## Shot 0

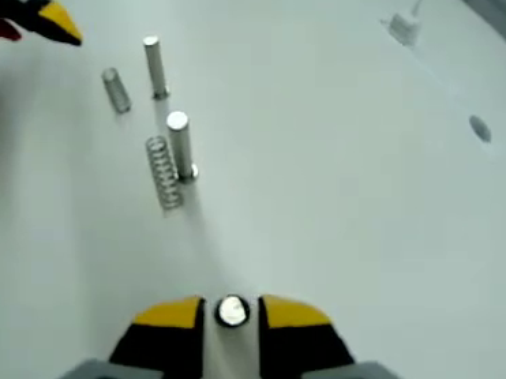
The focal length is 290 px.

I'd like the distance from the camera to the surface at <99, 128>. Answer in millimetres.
207 mm
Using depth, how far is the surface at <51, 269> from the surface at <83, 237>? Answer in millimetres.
34 mm
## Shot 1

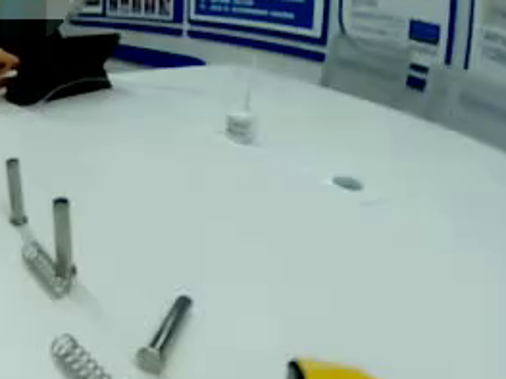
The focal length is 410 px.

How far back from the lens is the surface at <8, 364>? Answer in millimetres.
175 mm
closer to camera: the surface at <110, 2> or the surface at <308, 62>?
the surface at <308, 62>
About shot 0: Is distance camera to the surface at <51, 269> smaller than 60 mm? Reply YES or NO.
NO
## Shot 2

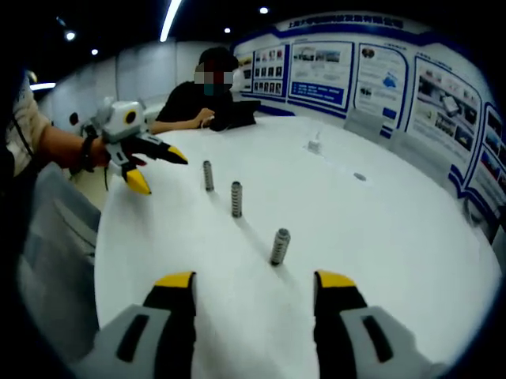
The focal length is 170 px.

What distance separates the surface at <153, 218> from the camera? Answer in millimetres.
235 mm
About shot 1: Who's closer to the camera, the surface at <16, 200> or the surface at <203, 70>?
the surface at <16, 200>
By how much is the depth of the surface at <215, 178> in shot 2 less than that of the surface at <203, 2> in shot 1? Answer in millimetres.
2376 mm
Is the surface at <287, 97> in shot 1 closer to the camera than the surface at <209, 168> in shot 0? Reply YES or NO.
NO
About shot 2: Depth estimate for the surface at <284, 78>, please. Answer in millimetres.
2399 mm
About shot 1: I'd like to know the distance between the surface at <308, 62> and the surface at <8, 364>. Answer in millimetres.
2397 mm
